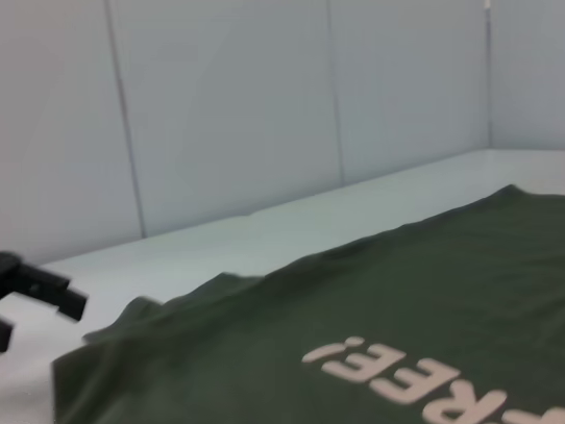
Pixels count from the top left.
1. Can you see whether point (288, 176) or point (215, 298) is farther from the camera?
Point (288, 176)
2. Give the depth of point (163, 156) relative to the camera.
0.938 m
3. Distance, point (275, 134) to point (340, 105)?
0.145 m
